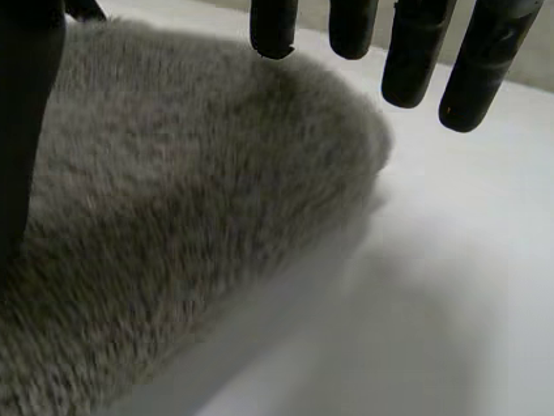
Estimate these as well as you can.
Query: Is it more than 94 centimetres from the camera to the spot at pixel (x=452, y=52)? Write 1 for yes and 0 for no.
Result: 0
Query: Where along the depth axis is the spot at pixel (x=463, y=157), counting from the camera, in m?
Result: Around 0.415 metres.
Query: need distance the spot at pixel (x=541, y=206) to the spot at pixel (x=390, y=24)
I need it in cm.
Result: I get 37.0 centimetres.
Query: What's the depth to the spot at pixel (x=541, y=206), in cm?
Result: Roughly 36.0 centimetres from the viewpoint.
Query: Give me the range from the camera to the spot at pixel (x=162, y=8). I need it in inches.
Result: 29.1 inches from the camera.
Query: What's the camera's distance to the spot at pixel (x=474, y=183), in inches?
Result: About 14.9 inches.
